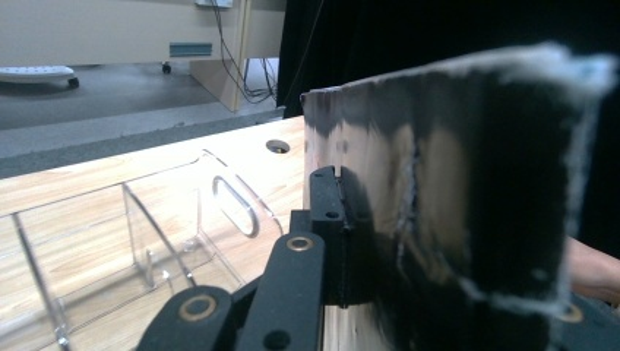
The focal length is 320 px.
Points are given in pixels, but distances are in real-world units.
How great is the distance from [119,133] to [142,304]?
1400 millimetres

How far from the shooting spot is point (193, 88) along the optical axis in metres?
2.027

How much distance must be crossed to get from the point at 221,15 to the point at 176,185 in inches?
57.63

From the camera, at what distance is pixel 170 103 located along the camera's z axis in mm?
1820

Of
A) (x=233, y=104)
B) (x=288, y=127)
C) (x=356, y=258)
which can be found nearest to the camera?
(x=356, y=258)

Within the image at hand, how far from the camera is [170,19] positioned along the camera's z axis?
1.410m

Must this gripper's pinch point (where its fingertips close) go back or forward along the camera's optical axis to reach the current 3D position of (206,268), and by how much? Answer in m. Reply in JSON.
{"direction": "forward", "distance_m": 0.275}

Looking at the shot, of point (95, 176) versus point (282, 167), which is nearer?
point (95, 176)

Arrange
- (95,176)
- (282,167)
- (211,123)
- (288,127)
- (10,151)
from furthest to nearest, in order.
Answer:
(211,123)
(10,151)
(288,127)
(282,167)
(95,176)

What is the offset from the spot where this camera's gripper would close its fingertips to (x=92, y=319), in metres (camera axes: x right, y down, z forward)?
(-0.226, 0.136, 0.200)

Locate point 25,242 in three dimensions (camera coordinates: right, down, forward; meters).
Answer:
(-0.206, 0.048, 0.227)

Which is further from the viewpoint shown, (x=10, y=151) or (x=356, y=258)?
(x=10, y=151)

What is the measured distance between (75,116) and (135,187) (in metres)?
1.554

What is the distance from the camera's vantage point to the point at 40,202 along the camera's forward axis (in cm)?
40.6

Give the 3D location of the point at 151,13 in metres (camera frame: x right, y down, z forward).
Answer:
(-0.680, -0.692, 1.345)

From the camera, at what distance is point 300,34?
61.73 inches

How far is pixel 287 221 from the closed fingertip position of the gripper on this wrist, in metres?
0.372

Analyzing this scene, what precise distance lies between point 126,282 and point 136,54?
1369 millimetres

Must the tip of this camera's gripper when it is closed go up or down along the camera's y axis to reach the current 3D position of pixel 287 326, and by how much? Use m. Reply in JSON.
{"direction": "down", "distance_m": 0.017}

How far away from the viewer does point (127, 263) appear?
0.368 metres

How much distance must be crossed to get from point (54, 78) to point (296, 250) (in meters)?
2.074

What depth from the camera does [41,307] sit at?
1.021ft

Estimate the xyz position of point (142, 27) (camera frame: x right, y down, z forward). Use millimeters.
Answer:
(-722, -639, 1354)

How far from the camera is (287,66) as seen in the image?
1.671 meters

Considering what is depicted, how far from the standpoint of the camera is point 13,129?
4.409 ft

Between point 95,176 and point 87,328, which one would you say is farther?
point 95,176

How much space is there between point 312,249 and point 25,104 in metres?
1.996
